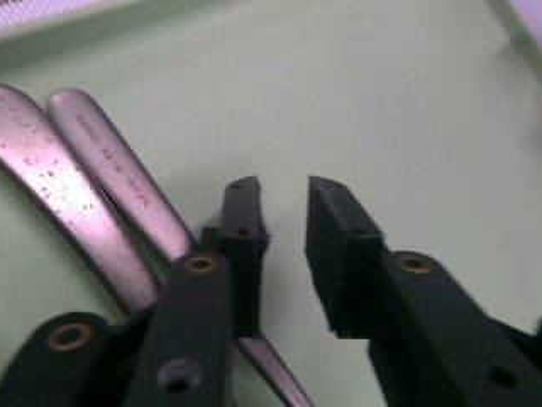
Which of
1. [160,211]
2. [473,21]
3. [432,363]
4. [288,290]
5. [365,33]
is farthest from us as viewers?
[473,21]

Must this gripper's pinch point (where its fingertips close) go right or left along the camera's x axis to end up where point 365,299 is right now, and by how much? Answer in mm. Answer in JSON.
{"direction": "right", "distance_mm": 18}

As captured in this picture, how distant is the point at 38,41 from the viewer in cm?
8.9

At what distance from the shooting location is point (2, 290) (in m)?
0.077

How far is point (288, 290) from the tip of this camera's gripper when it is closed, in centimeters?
2.7

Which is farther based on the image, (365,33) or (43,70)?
(365,33)

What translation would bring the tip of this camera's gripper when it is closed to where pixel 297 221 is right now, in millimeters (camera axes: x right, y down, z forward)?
(7, 4, 17)

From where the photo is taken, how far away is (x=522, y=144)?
0.255m

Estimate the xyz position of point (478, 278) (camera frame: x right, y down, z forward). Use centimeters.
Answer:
(9.8, 3.6, 18.0)

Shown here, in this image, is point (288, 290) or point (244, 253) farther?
point (288, 290)

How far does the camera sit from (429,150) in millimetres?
190

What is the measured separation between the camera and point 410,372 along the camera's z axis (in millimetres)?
65

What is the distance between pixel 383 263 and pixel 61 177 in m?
0.077

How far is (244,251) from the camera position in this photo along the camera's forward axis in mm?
76

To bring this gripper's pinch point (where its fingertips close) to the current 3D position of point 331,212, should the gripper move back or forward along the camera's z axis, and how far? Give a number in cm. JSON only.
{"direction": "back", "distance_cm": 2.6}

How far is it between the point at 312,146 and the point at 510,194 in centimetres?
14.9

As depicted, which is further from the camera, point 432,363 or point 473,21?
point 473,21

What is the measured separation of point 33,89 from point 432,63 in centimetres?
20.9

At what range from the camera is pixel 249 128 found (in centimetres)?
13.0

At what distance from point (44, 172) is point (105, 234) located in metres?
0.021

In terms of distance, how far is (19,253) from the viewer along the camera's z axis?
81mm

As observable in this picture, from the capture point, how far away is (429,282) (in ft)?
0.231

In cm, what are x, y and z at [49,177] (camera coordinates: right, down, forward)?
(-5.3, -0.6, 8.5)

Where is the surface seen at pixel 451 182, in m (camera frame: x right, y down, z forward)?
(0.091, -0.011, 0.192)

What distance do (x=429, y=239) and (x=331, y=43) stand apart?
0.099 m

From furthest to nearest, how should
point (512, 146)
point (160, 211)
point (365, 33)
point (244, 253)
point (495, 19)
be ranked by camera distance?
1. point (495, 19)
2. point (512, 146)
3. point (365, 33)
4. point (160, 211)
5. point (244, 253)

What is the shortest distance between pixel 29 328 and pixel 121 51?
8.1 cm
